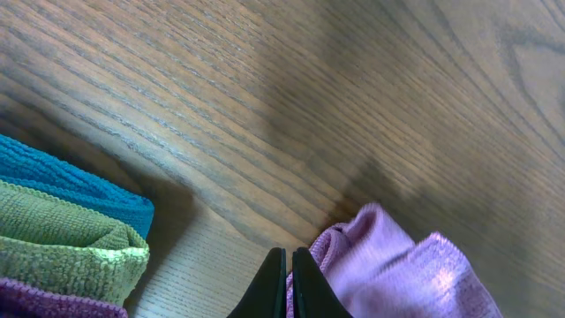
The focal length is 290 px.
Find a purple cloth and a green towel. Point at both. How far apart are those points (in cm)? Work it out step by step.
Purple cloth: at (26, 301), depth ~ 11.5 cm
Green towel: at (73, 252), depth ~ 12.7 cm
Difference in the image plane ~ 1.9 cm
Depth difference = 12.7 - 11.5 = 1.2 cm
Straight-line distance = sqrt(difference in the image plane**2 + depth difference**2) = sqrt(1.9**2 + 1.2**2) = 2.2 cm
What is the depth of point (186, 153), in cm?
19.4
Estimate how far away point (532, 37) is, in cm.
25.2
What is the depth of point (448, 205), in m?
0.254
